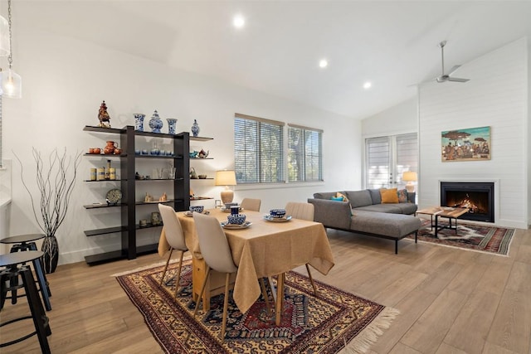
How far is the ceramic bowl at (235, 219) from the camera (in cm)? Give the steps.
Edges: (227, 219), (246, 219)
Physical size ≈ 15.8 cm
Size in the image = 246 − 227 = 19 px
Focal length ≈ 260 px
Distance from the camera = focal length × physical size / size in the image = 260 × 15.8 / 19 = 216.2 cm
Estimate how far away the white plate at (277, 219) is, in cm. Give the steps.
Edges: (263, 218), (291, 219)
Physical size ≈ 25.9 cm
Size in the image = √((291 − 263)² + (219 − 218)²) = 28 px
Distance from the camera = focal length × physical size / size in the image = 260 × 25.9 / 28 = 240.5 cm
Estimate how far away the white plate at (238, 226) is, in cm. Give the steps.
Edges: (220, 226), (251, 224)
Physical size ≈ 25.6 cm
Size in the image = √((251 − 220)² + (226 − 224)²) = 31 px
Distance from the camera = focal length × physical size / size in the image = 260 × 25.6 / 31 = 214.7 cm
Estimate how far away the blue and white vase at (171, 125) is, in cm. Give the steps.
Edges: (171, 118), (171, 134)
Physical size ≈ 25.6 cm
Size in the image = 134 − 118 = 16 px
Distance from the camera = focal length × physical size / size in the image = 260 × 25.6 / 16 = 416.0 cm
